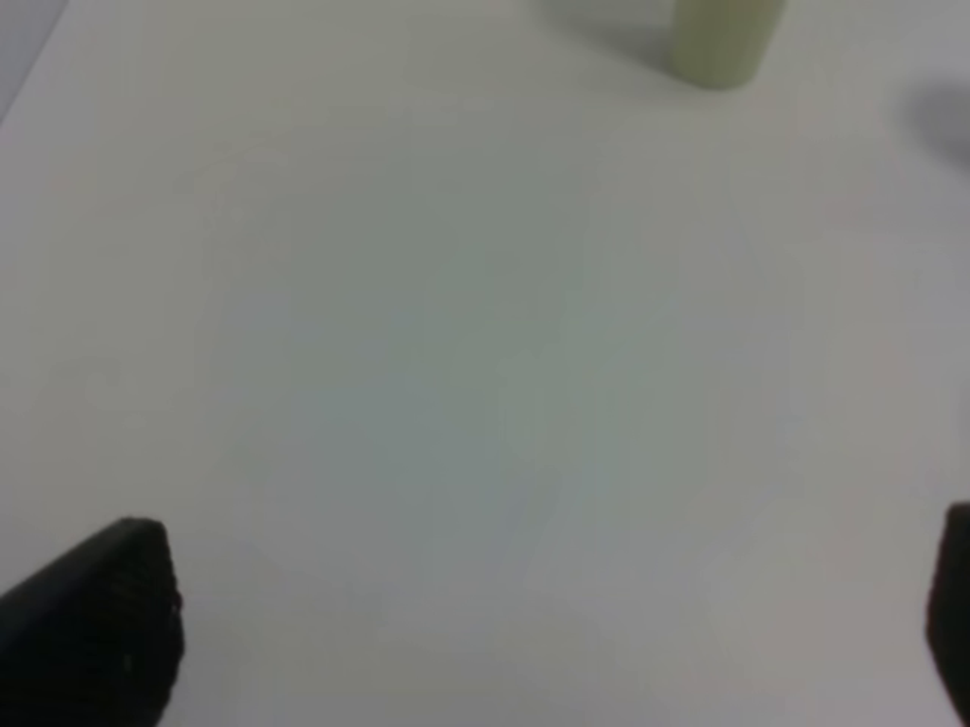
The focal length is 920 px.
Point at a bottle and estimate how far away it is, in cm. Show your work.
Location: (722, 37)
Opposite edges: (673, 44), (767, 44)
Size in the image = 767 - 673 = 94 px
Real size: about 4.6 cm
Depth = focal length * real size / size in the image = 920 * 4.6 / 94 = 45.0 cm
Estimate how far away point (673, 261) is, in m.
0.404
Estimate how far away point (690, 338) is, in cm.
37.5
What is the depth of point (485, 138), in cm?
45.6
